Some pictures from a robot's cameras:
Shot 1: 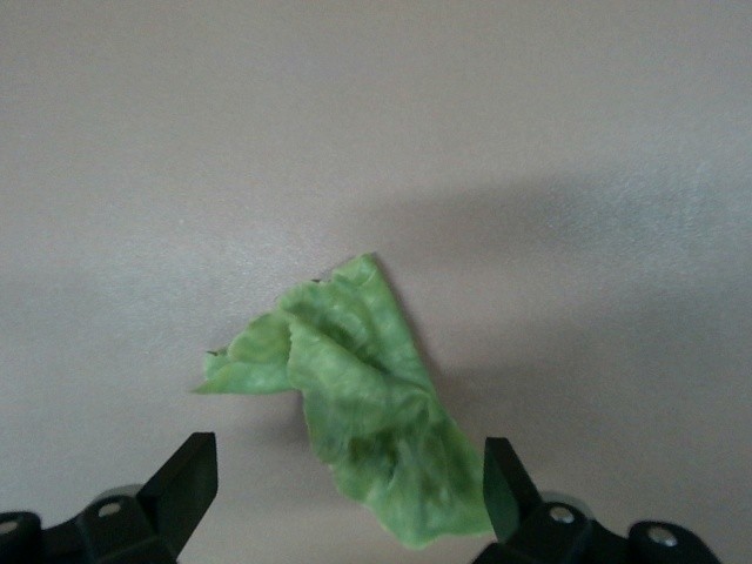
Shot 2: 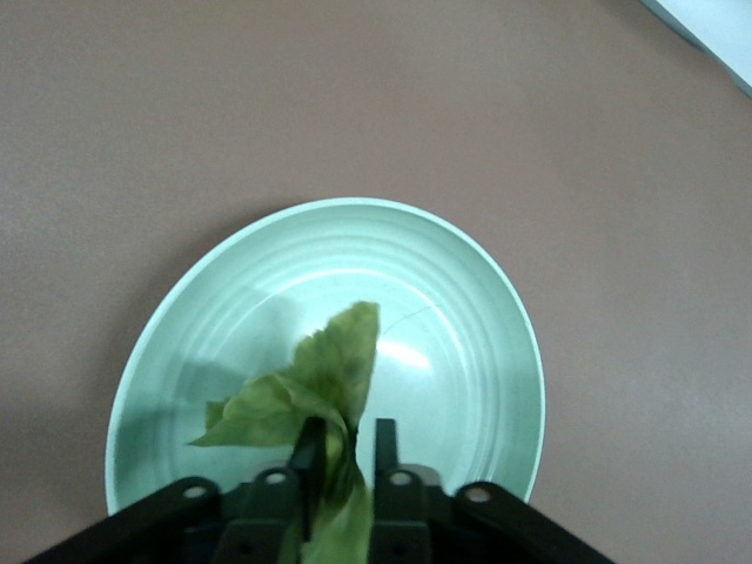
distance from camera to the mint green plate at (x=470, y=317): 0.22 m
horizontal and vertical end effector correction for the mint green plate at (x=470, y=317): 0.05 m right, 0.04 m up
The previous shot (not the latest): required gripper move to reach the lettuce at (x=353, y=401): 0.00 m right, 0.02 m up, 0.01 m forward
